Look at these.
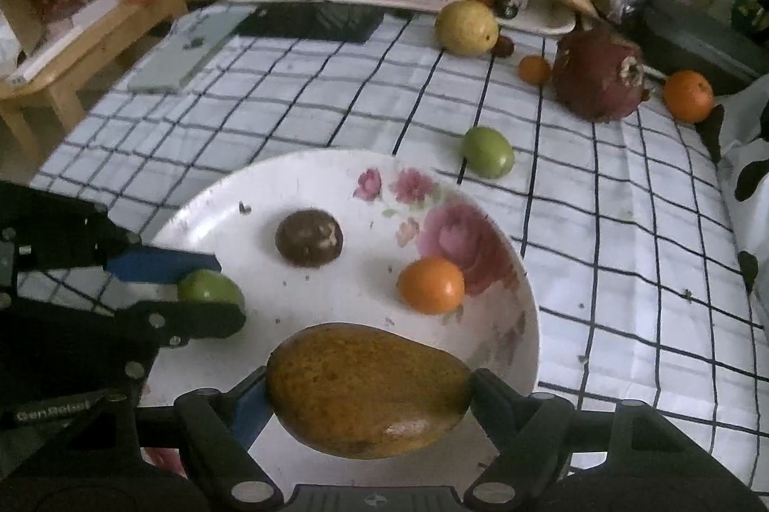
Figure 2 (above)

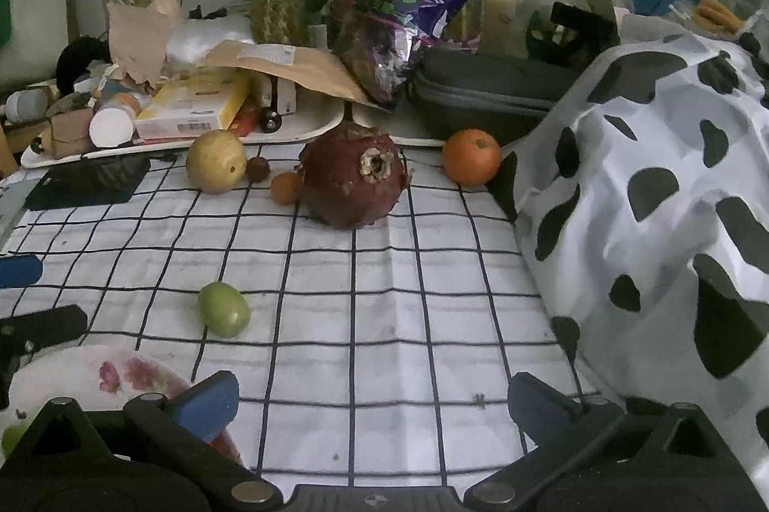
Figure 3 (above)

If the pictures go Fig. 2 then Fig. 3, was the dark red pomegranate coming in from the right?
yes
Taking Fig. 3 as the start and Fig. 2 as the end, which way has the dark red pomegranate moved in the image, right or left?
right
